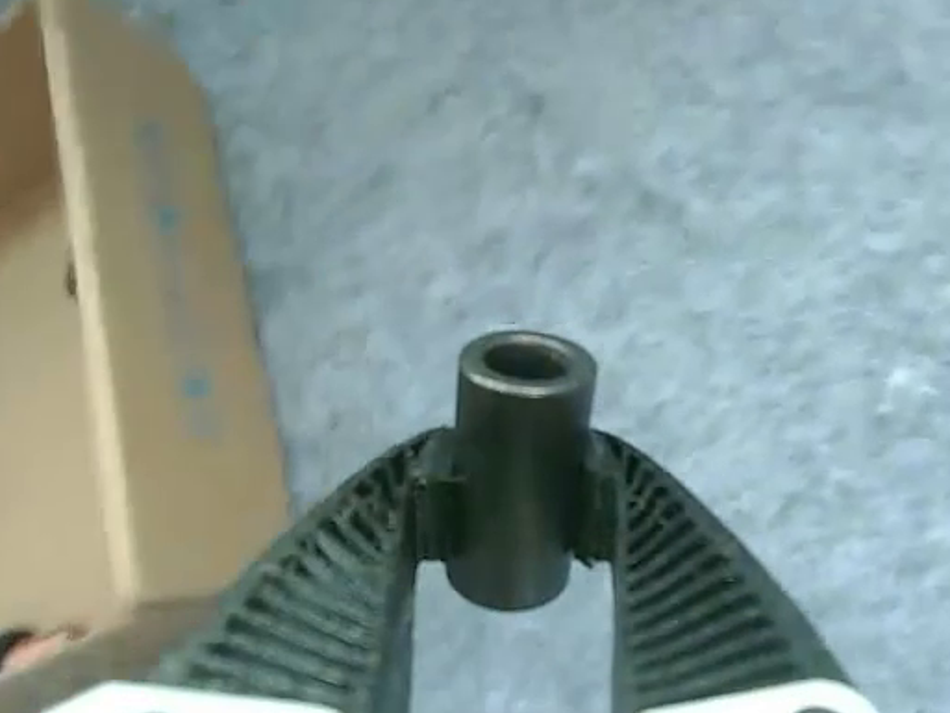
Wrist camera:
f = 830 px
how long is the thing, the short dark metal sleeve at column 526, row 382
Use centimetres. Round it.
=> roughly 4 centimeters
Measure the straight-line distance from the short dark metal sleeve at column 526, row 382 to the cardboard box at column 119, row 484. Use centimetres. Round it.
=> roughly 10 centimeters
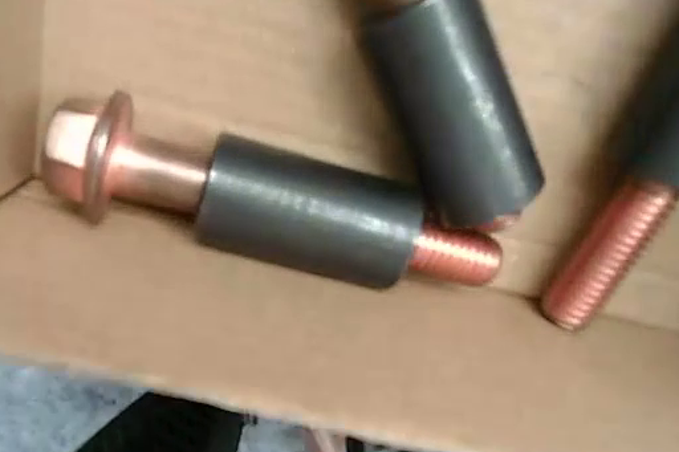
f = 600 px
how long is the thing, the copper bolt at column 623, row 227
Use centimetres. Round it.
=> roughly 3 centimeters
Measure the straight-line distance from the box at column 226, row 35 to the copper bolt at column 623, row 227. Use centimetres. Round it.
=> roughly 7 centimeters
